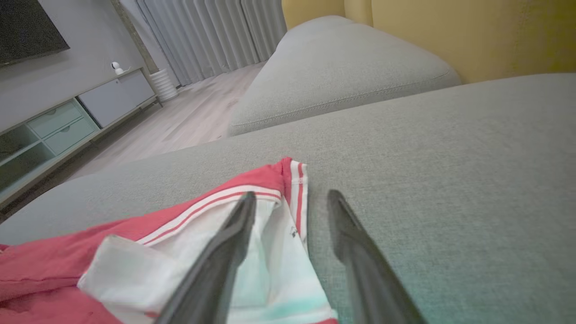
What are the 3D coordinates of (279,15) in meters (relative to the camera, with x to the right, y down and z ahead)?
(-0.117, -2.177, 2.903)

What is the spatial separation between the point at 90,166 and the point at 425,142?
2.27m

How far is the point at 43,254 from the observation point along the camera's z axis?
0.662 feet

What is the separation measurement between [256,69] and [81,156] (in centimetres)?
210.1

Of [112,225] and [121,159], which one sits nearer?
[112,225]

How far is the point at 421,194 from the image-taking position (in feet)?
0.53

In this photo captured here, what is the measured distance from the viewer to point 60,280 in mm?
172

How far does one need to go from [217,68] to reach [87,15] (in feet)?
5.12

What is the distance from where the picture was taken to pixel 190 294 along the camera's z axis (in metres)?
0.06

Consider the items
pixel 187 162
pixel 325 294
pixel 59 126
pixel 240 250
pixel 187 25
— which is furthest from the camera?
pixel 187 25

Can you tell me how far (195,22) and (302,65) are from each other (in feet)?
10.72

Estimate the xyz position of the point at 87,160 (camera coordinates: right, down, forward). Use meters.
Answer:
(-1.730, -0.170, 1.867)

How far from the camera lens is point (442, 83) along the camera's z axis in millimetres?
446

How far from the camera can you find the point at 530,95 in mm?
236

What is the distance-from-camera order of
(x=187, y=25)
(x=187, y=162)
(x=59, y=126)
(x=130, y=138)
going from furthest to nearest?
(x=187, y=25)
(x=130, y=138)
(x=59, y=126)
(x=187, y=162)

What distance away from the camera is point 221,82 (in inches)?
113.98

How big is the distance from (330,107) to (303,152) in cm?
29.1

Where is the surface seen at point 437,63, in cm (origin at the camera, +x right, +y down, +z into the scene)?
(32.5, -25.5, 47.3)

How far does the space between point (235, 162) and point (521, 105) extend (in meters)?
0.32

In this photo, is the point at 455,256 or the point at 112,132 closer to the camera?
the point at 455,256

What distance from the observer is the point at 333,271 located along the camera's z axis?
13.6 cm

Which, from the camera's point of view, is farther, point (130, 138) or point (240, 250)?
point (130, 138)

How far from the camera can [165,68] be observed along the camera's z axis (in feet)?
10.90
